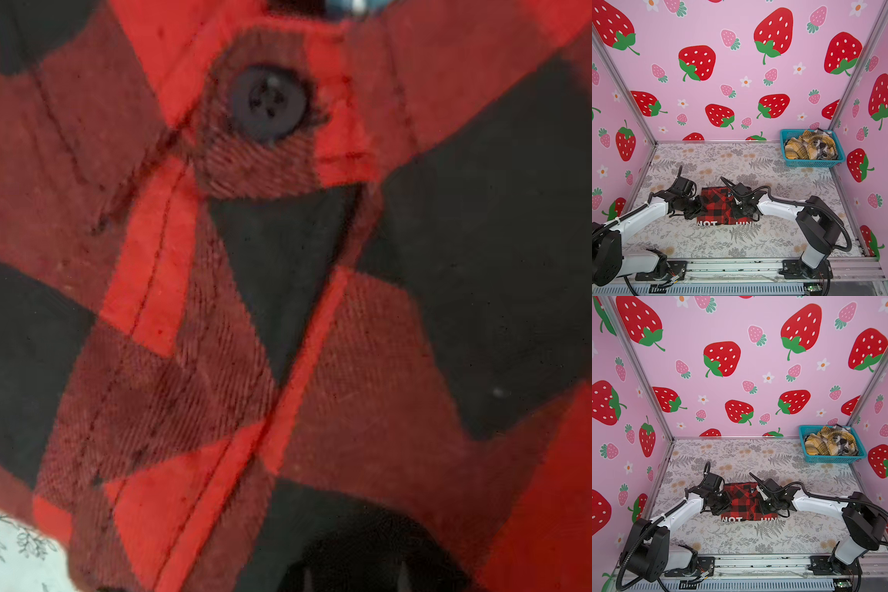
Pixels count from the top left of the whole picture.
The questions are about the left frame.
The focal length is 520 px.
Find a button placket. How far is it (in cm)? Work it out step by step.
Location: (267, 102)
Edge pixels: (229, 92), (306, 117)
Size in the image = √((306 − 229)² + (117 − 92)²) = 81 px
Actual size ≈ 1.3 cm
Distance from the camera = focal length × actual size / size in the image = 520 × 1.3 / 81 = 8.3 cm
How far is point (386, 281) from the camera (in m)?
0.08
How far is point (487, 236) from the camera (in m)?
0.07
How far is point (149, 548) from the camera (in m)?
0.10
